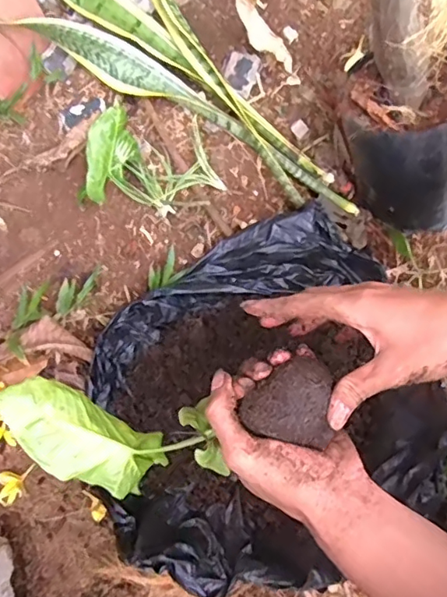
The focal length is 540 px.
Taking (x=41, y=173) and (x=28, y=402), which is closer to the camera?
(x=28, y=402)

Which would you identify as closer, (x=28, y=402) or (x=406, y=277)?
(x=28, y=402)

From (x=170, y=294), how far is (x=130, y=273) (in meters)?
0.08

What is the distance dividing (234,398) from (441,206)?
0.40 metres

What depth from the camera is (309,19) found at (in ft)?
2.42

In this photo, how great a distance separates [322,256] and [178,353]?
0.20 metres

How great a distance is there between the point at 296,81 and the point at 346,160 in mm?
126

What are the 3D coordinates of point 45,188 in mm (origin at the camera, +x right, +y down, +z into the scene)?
(-224, -140, 701)

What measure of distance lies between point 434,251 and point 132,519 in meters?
0.48

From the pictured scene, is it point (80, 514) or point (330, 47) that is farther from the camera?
point (330, 47)

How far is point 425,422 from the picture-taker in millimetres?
576

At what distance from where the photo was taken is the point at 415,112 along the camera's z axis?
0.58 m

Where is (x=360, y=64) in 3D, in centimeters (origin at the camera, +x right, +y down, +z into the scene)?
(16.6, -28.2, 63.3)

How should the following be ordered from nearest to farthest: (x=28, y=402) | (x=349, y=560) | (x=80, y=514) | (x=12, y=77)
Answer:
(x=349, y=560), (x=28, y=402), (x=80, y=514), (x=12, y=77)

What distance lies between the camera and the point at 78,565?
1.973 ft

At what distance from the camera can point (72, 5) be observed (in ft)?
2.33

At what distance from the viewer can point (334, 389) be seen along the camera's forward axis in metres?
0.35

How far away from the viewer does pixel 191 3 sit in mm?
738

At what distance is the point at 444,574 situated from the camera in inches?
12.59

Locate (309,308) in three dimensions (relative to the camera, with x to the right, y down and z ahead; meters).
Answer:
(0.060, 0.007, 0.364)

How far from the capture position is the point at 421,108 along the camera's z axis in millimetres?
581

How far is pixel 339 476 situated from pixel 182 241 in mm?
411

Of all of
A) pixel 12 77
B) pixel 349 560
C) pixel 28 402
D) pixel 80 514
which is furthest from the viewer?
pixel 12 77
